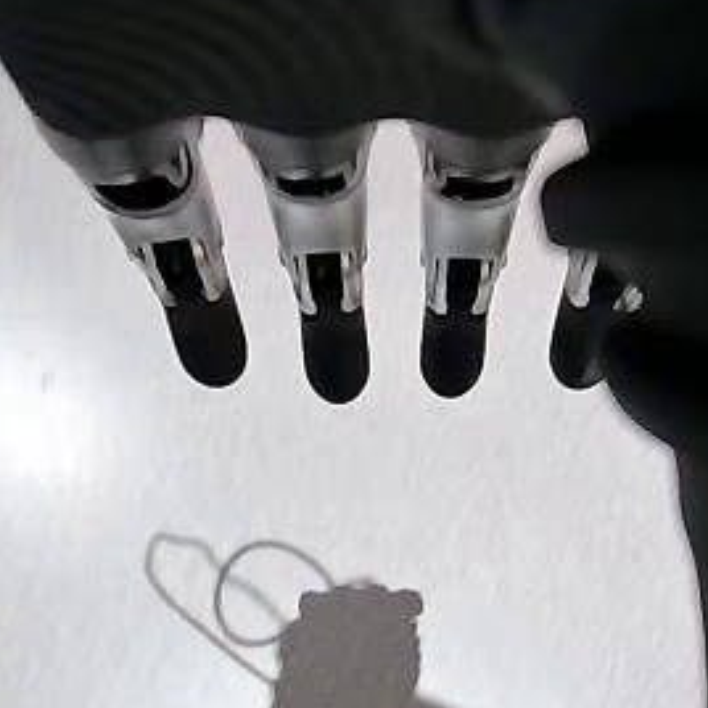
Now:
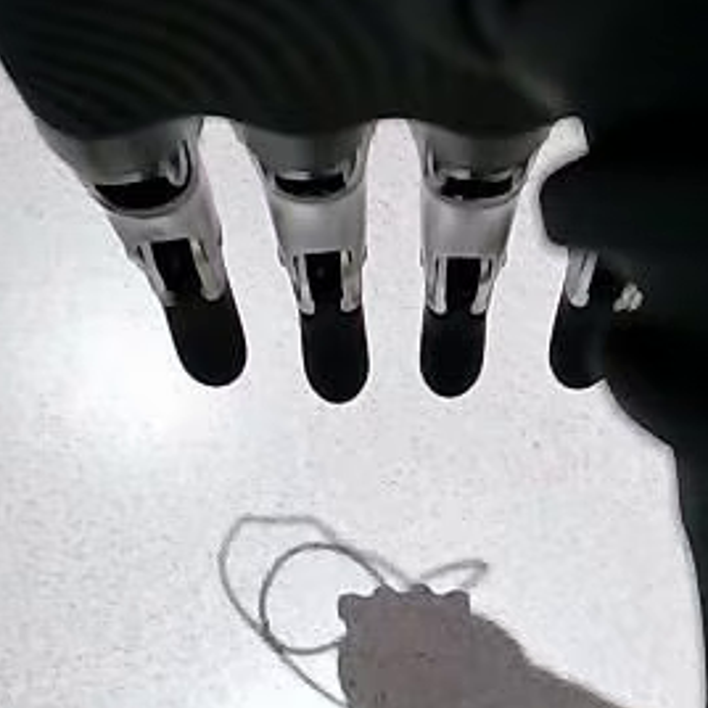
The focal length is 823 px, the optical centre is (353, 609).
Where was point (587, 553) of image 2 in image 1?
[454, 666]
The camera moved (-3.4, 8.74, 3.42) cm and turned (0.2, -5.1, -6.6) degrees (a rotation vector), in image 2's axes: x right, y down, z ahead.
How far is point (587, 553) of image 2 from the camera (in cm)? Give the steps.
Match in image 1: (454, 666)
Lens distortion: small
With the camera's turn undone = (454, 666) rotated by (-0.2, 5.1, 6.6) degrees = (522, 685)
Parallax in y = 685 - 553 = 132 px
Pixels from centre = 685 - 609 = 76 px
Depth = (focal length * move down - pixels from centre * move ahead) / parallax = (823 * 8.74 - 76 * 3.42) / 132 = (7193.02 - 259.92) / 132 = 6933.1 / 132 = 52.5 cm
